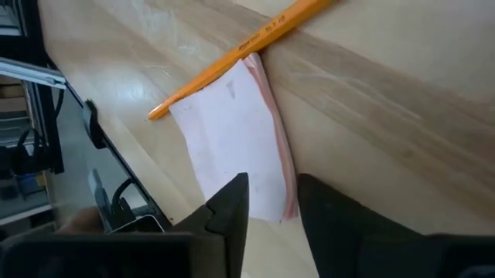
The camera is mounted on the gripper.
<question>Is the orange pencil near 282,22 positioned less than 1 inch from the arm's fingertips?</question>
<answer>No</answer>
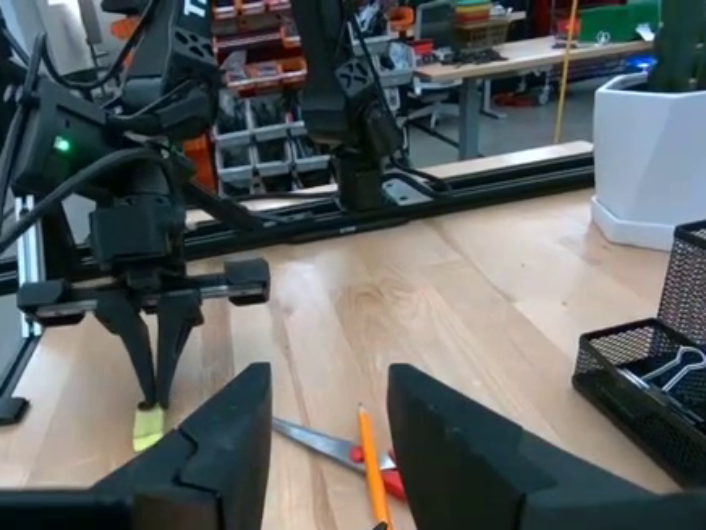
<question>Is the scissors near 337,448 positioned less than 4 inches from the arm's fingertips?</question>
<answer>No</answer>
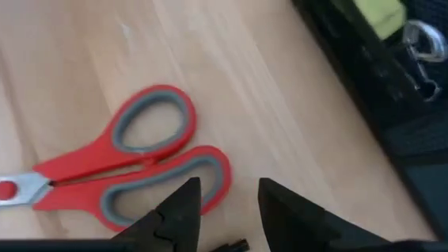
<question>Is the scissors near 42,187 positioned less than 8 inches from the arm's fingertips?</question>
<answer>Yes</answer>
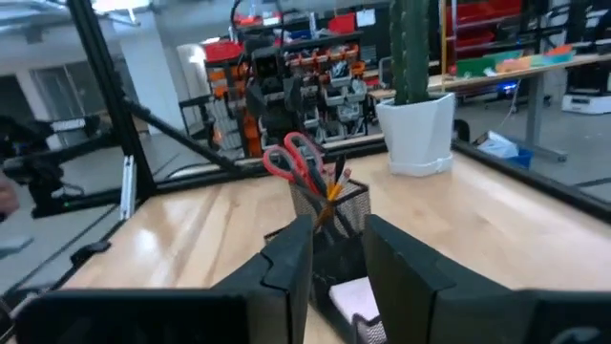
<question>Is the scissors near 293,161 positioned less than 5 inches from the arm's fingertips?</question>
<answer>No</answer>
